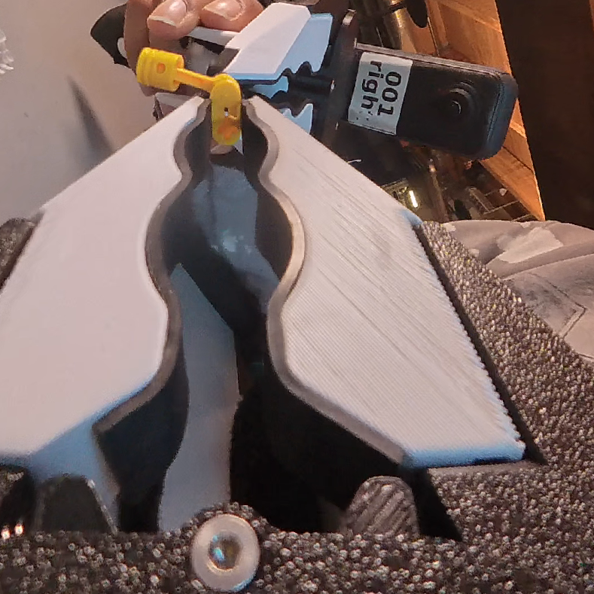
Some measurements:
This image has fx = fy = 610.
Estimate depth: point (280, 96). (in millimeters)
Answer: 240 mm
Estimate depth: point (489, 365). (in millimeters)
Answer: 80 mm
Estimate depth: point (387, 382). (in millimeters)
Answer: 77 mm
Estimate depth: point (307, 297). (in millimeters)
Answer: 85 mm
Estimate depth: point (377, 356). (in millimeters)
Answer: 79 mm
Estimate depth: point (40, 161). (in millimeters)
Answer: 240 mm
